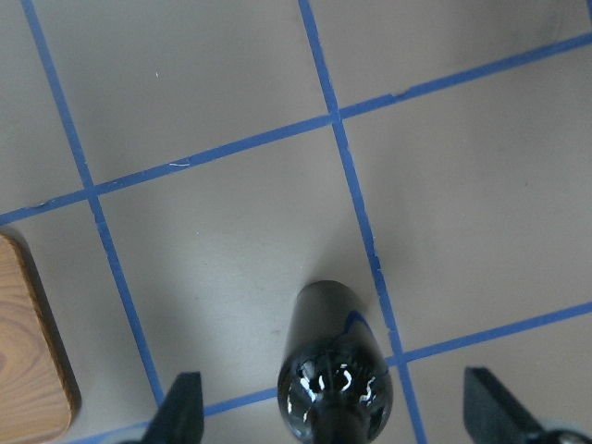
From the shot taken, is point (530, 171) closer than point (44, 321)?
Yes

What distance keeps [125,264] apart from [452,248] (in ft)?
1.03

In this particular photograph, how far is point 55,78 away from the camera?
1.314 feet

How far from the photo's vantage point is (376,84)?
1.285ft

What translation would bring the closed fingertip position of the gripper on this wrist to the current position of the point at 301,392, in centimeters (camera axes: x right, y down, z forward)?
(-1.0, 4.3, 9.3)

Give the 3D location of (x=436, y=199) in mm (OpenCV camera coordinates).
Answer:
(129, -21, 402)

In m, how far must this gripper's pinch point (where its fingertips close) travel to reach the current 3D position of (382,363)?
0.12

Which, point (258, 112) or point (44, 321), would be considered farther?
point (44, 321)

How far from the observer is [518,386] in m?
0.42

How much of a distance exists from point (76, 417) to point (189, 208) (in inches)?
9.75

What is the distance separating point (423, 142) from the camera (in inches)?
15.60

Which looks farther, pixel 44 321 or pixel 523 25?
pixel 44 321

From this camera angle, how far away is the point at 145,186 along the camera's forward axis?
1.344 feet

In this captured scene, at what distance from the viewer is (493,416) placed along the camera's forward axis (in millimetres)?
124

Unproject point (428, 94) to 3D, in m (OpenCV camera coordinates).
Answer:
(0.119, -0.116, 0.391)

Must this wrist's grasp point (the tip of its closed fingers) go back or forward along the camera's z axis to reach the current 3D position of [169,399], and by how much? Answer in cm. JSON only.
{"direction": "back", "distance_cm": 3.4}

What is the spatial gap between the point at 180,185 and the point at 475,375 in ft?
1.08

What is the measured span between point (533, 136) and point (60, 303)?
1.570 ft

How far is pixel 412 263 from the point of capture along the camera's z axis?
409mm

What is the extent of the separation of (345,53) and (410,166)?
11.9cm

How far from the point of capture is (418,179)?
0.40 metres

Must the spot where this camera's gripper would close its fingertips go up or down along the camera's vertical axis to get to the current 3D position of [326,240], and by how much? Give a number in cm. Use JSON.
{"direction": "up", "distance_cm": 4.0}

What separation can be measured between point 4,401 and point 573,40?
2.137ft

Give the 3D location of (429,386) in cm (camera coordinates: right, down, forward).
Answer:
(12.9, 16.1, 42.2)

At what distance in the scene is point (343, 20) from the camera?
1.267ft
